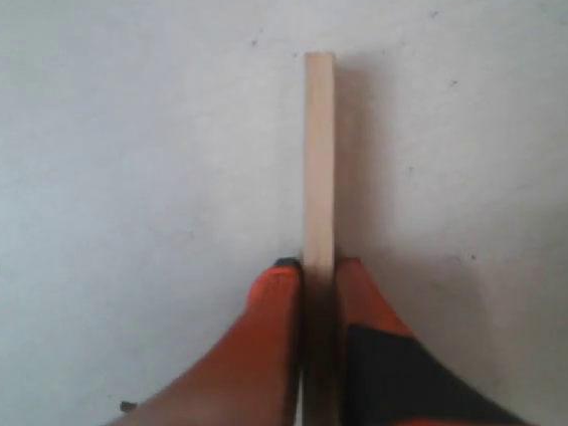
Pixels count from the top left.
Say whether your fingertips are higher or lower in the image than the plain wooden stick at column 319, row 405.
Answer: higher
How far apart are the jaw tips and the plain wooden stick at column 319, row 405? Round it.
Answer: 3 centimeters
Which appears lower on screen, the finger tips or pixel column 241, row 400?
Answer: pixel column 241, row 400
